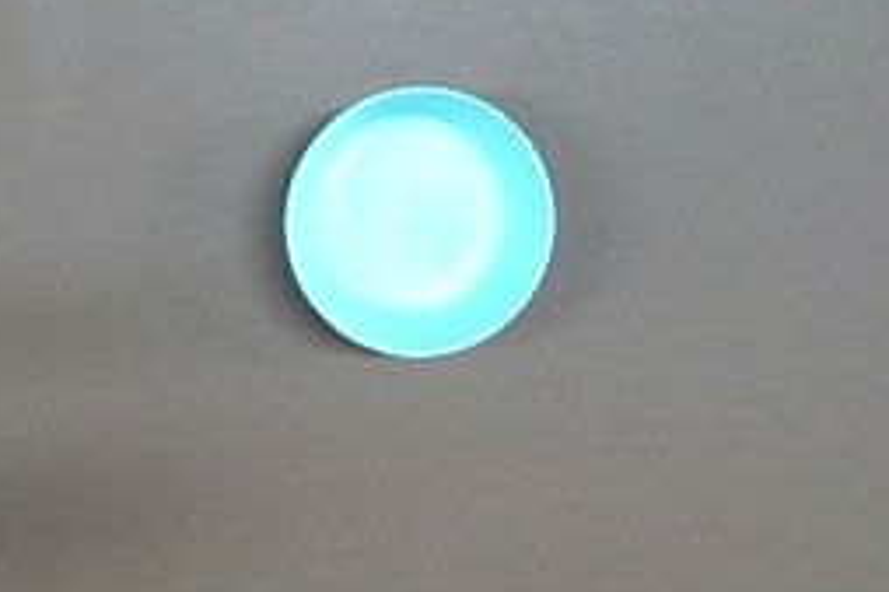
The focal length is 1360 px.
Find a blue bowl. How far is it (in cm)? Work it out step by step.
Pixel: (418, 208)
Endpoints: (285, 222), (554, 222)
Apparent span = 554 - 285 = 269 px
Actual span ≈ 12.3 cm
Depth = focal length * actual span / apparent span = 1360 * 12.3 / 269 = 62.2 cm
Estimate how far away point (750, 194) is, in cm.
64.0
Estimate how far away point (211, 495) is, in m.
0.654
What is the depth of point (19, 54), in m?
0.627
